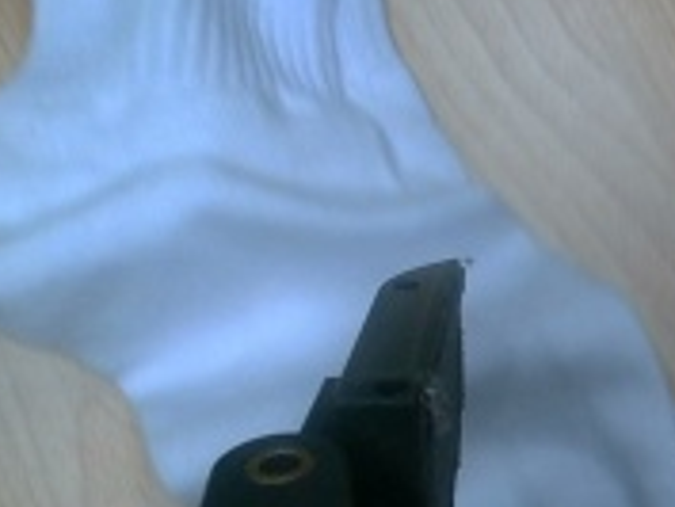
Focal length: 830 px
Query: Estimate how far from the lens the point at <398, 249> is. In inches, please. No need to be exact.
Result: 7 inches
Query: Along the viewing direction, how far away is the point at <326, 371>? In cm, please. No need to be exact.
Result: 17 centimetres
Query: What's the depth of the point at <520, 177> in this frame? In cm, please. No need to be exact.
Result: 18 centimetres
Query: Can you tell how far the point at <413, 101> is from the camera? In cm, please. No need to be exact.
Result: 18 centimetres
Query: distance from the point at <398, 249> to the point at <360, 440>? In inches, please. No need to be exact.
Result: 4 inches
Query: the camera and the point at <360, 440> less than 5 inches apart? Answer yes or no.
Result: yes
